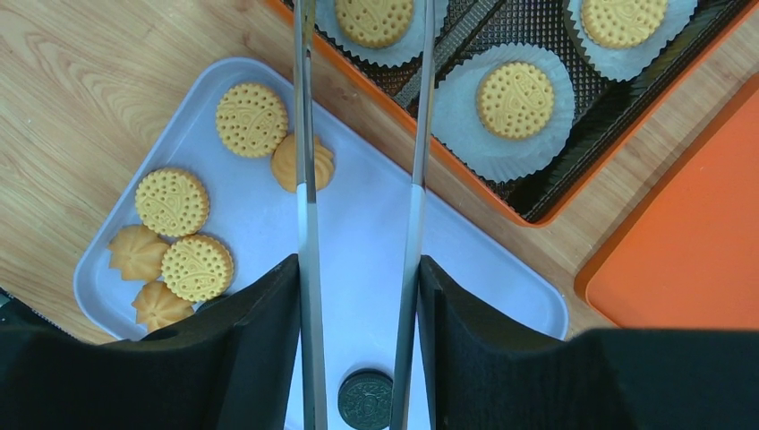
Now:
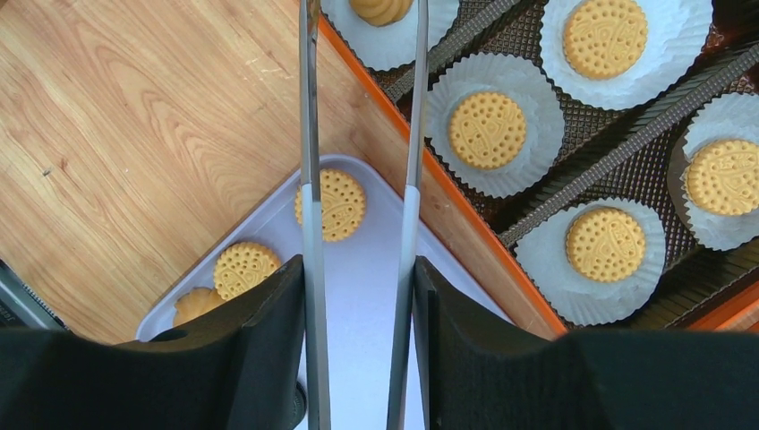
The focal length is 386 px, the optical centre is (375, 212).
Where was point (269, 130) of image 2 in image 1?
[163, 51]
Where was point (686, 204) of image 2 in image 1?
[583, 43]
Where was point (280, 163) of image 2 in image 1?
[181, 83]
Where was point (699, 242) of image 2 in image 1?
[605, 79]
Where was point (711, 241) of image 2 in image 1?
[615, 74]
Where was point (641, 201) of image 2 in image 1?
[538, 43]
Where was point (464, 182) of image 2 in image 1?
[361, 60]
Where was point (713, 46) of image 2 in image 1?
out of view
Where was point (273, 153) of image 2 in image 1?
[172, 75]
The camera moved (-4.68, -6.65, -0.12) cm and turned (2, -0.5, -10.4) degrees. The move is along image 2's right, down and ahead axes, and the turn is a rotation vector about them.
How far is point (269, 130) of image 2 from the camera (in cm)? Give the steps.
Match in image 1: (163, 51)
Lens distortion: small
Corrected for the turn = (163, 51) rotated by (-2, 0.5, 10.4) degrees = (201, 33)
Parallax in y = 33 - 130 = -97 px
Pixels from centre = 33 - 212 = -179 px
Depth = (focal length * move down - pixels from centre * move ahead) / parallax = (386 * (-6.65) - (-179) * (-0.12)) / (-97) = (-2566.9 - 21.48) / (-97) = -2588.38 / (-97) = 26.7 cm
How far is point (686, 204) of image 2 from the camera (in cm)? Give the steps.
Match in image 1: (583, 43)
Lens distortion: small
Corrected for the turn = (583, 43) rotated by (-2, 0.5, 10.4) degrees = (610, 98)
Parallax in y = 98 - 204 = -106 px
Pixels from centre = 98 - 212 = -114 px
Depth = (focal length * move down - pixels from centre * move ahead) / parallax = (386 * (-6.65) - (-114) * (-0.12)) / (-106) = (-2566.9 - 13.68) / (-106) = -2580.58 / (-106) = 24.3 cm
